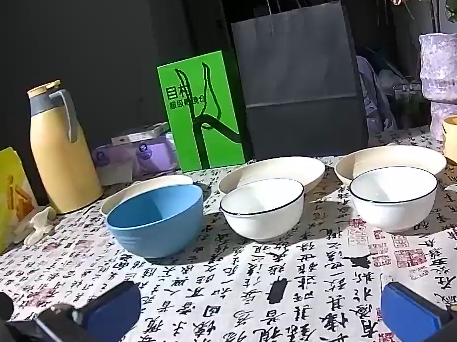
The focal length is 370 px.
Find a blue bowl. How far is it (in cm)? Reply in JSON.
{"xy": [163, 225], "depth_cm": 46.7}
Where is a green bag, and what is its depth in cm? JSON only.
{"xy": [201, 89], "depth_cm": 83.7}
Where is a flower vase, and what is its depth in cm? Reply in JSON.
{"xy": [449, 73], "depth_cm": 67.6}
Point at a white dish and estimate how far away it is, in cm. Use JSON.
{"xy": [389, 187], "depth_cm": 50.9}
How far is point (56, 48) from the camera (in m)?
2.927
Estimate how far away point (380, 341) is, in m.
0.300
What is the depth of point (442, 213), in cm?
47.7
